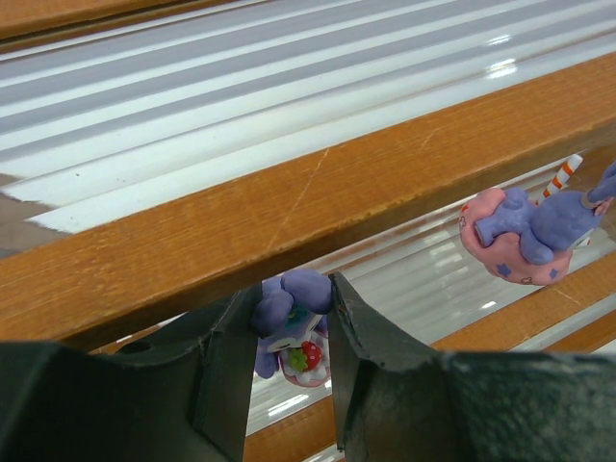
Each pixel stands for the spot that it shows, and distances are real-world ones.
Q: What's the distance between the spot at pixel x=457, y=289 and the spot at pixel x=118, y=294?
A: Straight line: 313 mm.
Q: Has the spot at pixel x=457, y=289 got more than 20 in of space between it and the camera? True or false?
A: False.
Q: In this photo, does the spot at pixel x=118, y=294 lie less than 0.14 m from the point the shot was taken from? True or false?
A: True.
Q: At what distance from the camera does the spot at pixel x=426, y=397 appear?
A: 31 mm from the camera.
